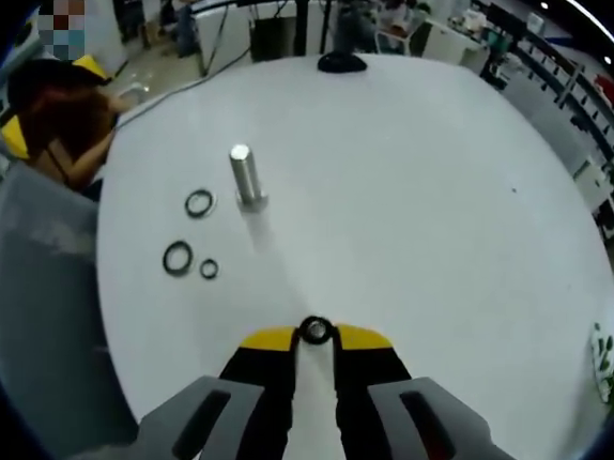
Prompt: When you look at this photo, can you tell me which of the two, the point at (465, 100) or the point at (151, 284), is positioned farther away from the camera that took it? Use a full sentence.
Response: In terms of distance to the camera, between the point at (465, 100) and the point at (151, 284) the larger belongs to the point at (465, 100).

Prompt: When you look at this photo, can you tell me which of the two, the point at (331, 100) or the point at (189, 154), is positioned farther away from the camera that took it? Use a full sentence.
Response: In terms of distance to the camera, between the point at (331, 100) and the point at (189, 154) the larger belongs to the point at (331, 100).

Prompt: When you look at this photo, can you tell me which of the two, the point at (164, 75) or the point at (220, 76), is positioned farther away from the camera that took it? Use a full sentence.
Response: In terms of distance to the camera, between the point at (164, 75) and the point at (220, 76) the larger belongs to the point at (164, 75).

